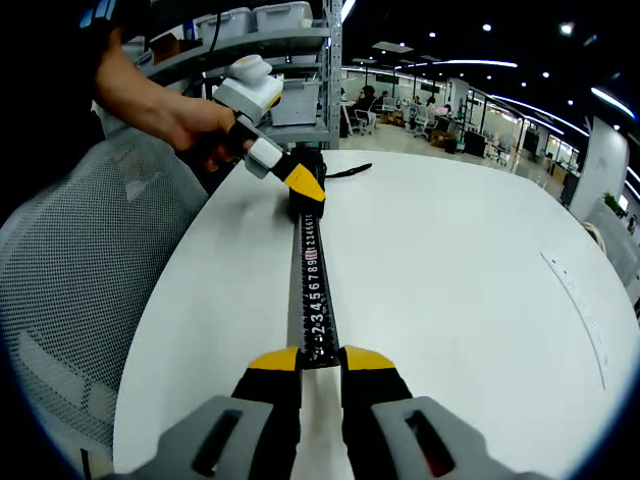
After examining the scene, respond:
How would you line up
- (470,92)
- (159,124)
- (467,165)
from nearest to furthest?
(159,124) < (467,165) < (470,92)

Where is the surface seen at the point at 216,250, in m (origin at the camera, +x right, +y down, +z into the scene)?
(-0.126, 0.012, 0.241)

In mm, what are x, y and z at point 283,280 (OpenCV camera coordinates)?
(-35, 40, 205)

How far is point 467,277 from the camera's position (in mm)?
201

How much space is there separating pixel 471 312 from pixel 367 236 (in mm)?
150

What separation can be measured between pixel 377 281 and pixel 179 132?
28.1 centimetres

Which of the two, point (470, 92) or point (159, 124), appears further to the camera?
point (470, 92)

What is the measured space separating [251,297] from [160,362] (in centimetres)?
11.1

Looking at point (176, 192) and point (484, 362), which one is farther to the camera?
point (176, 192)

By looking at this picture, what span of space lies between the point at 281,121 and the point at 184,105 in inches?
39.40

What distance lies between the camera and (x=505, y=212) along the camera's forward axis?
1.073 ft

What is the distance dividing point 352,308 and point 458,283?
123 millimetres

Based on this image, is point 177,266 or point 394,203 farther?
point 394,203

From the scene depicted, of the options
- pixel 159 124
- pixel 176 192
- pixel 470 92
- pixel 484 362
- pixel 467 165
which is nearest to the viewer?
pixel 484 362

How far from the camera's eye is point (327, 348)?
0.12 metres

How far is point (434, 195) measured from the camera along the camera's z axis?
357mm

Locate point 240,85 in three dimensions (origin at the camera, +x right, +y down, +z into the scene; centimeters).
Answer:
(-10.1, -19.5, 20.5)

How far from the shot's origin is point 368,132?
427.1cm

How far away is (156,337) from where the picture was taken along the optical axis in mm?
143

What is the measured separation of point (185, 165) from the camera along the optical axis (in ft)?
1.02

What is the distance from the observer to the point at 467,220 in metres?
0.29

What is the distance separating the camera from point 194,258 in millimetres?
229

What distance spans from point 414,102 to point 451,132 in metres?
1.71
